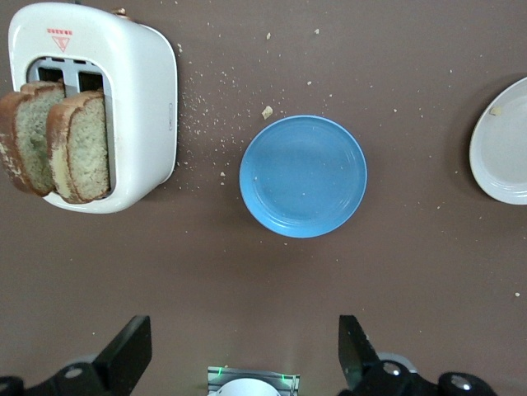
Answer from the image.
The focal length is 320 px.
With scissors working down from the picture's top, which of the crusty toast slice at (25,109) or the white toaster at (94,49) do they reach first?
the white toaster
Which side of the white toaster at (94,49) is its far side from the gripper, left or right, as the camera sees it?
left
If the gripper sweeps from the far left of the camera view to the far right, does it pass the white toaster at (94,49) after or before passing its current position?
before
